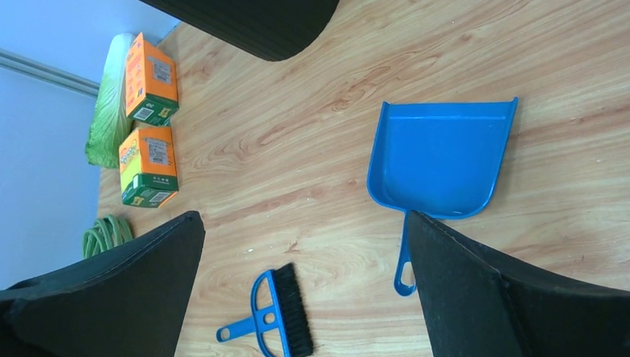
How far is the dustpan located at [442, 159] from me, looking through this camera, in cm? roughly 32.7 centimeters
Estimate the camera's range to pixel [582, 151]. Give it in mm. roughly 267 millimeters
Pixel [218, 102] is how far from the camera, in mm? roughly 573 millimeters
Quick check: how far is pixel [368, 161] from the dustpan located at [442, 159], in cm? roughly 8.1 centimeters
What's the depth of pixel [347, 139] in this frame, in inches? roughly 15.8 inches
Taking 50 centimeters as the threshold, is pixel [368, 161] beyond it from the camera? no
